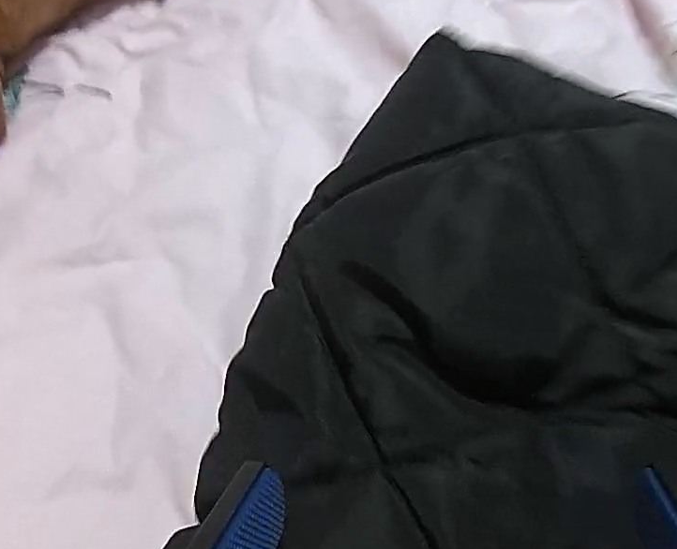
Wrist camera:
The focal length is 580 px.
Say the depth of the black quilted jacket seen at x=655, y=373. Use a full sentence. -> The range from the camera to the black quilted jacket seen at x=655, y=373 is 164 millimetres.
Give the depth of the pink bed sheet seen at x=1, y=410 relative to the camera. Use a full sentence. -> The depth of the pink bed sheet seen at x=1, y=410 is 261 millimetres.
Looking at this photo, what's the depth of the surface at x=645, y=404? Use a full sentence. -> The surface at x=645, y=404 is at a depth of 162 millimetres.
From the camera, how far is the surface at x=410, y=224? Use a full sentence. -> By my estimate, the surface at x=410, y=224 is 192 millimetres from the camera.
Does the surface at x=4, y=483 or the surface at x=139, y=105 sit farther from the camera? Use a full sentence. -> As for the surface at x=4, y=483 and the surface at x=139, y=105, the farther away is the surface at x=139, y=105.
What's farther from the viewpoint: the surface at x=149, y=265 or the surface at x=99, y=109? Use a full sentence. -> Of the surface at x=149, y=265 and the surface at x=99, y=109, the camera is farther from the surface at x=99, y=109.
Tell me the distance from the camera to the surface at x=365, y=28. Use a full sentence. -> The distance between the lens and the surface at x=365, y=28 is 408 millimetres.
